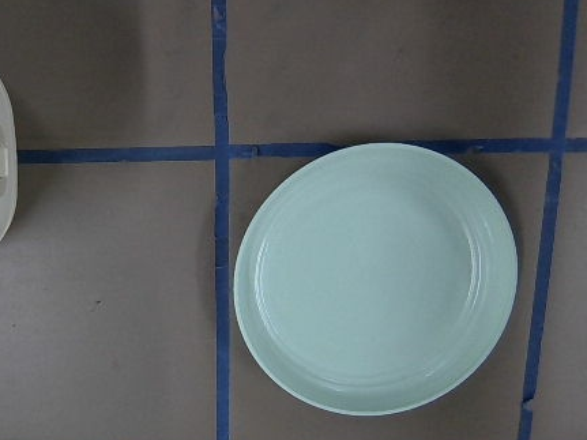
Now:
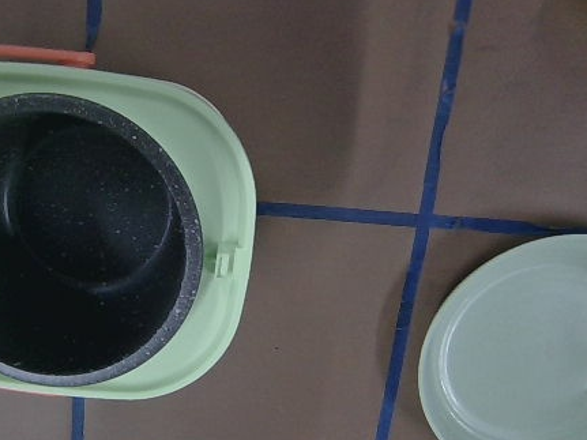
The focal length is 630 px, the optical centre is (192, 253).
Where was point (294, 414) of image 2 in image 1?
[129, 371]
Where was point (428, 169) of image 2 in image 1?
[215, 98]
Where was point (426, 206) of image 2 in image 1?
[221, 137]
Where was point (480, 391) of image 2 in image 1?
[308, 323]
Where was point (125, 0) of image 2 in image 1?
out of view
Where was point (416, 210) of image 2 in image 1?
[211, 142]
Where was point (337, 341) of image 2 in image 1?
[158, 287]
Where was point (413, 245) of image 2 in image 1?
[215, 179]
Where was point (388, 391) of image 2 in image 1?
[220, 335]
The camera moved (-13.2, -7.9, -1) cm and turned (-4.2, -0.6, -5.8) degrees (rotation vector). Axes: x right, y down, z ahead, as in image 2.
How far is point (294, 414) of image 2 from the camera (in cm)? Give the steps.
Match in image 1: (129, 371)
Lens distortion: small
Without the rotation = (129, 371) rotated by (4.2, 0.6, 5.8) degrees = (127, 317)
Parallax in x = 127 - 294 = -167 px
Pixels from centre = 127 - 192 = -65 px
Depth = (focal length * move right - pixels from centre * move ahead) / parallax = (630 * (-13.2) - (-65) * (-1)) / (-167) = (-8316 - 65) / (-167) = -8381 / (-167) = 50.2 cm
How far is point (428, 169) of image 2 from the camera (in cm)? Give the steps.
Match in image 1: (215, 98)
Lens distortion: small
Without the rotation = (215, 98) rotated by (4.2, 0.6, 5.8) degrees = (240, 52)
Parallax in x = 240 - 428 = -188 px
Pixels from centre = 240 - 192 = 48 px
Depth = (focal length * move right - pixels from centre * move ahead) / parallax = (630 * (-13.2) - 48 * (-1)) / (-188) = (-8316 - (-48)) / (-188) = -8268 / (-188) = 44.0 cm
